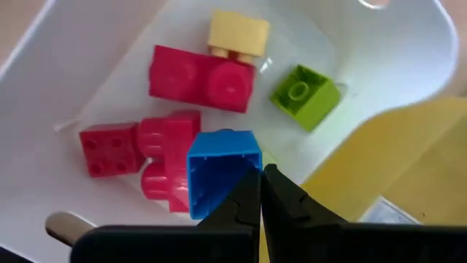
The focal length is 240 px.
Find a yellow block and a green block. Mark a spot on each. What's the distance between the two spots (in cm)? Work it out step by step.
Yellow block: pixel (238, 33), depth ≈ 13.0 cm
Green block: pixel (305, 96), depth ≈ 14.7 cm
Offset in the image plane ≈ 5.2 cm
Depth offset = 14.7 − 13.0 = 1.7 cm
Straight-line distance = √(offset in the image plane² + depth offset²) = √(5.2² + 1.7²) = 5.5 cm
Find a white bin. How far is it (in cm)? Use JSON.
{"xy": [74, 81], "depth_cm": 13.5}
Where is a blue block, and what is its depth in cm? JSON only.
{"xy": [224, 153], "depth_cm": 10.5}
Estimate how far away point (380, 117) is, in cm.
17.8
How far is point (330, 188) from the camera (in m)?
0.168
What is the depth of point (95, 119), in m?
0.164
